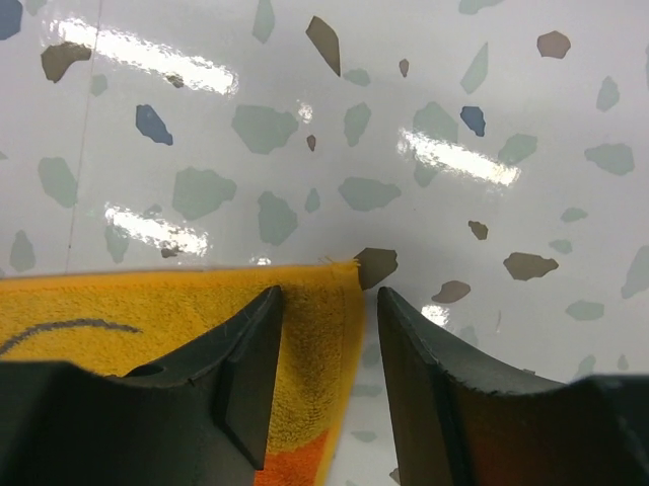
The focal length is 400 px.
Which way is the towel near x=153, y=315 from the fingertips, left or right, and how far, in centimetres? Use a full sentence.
The lateral offset of the towel near x=153, y=315 from the gripper fingertips is 6.8 centimetres left.
